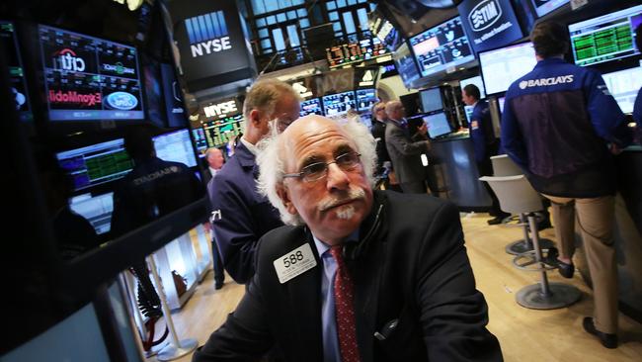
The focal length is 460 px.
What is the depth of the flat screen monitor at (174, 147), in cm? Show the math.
Opposite edges: (179, 129), (189, 167)
Actual size ≈ 9.1 cm
Apparent size = √((189 - 179)² + (167 - 129)²) = 39 px
Depth = focal length · actual size / apparent size = 460 · 9.1 / 39 = 107.3 cm
